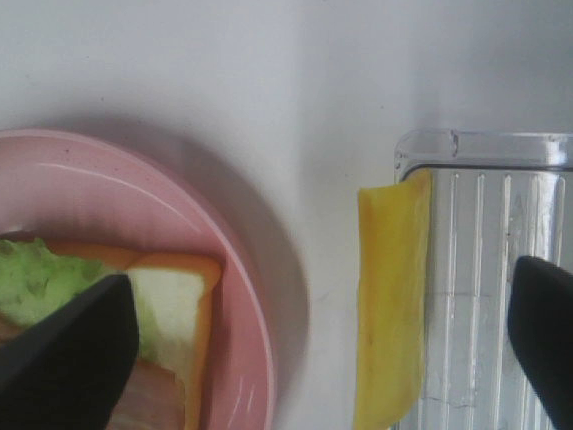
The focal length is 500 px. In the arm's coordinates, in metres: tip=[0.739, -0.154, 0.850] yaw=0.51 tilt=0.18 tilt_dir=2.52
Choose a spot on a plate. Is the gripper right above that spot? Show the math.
Plate: at (63, 184)
Going straight down, the gripper lands at: (325, 190)
Gap right in the image ≈ -0.124 m
Gap up in the image ≈ 0.000 m
Image right, in the arm's axes = (cos(yaw), sin(yaw)) = (cos(0.51), sin(0.51)) = (0.873, 0.488)
Image up, in the arm's axes = (-sin(yaw), cos(yaw)) = (-0.488, 0.873)
Move = gap right · image right + gap up · image up = -0.124 · (0.873, 0.488) + 0.000 · (-0.488, 0.873) = (-0.108, -0.061) m
Target = tip + move = (0.739, -0.154) + (-0.108, -0.061) = (0.631, -0.215) m
Distance to move = √((-0.108)² + (-0.061)²) = 0.124 m
Lined up (within 0.02 m)? 0.124 ≥ 0.02, so no
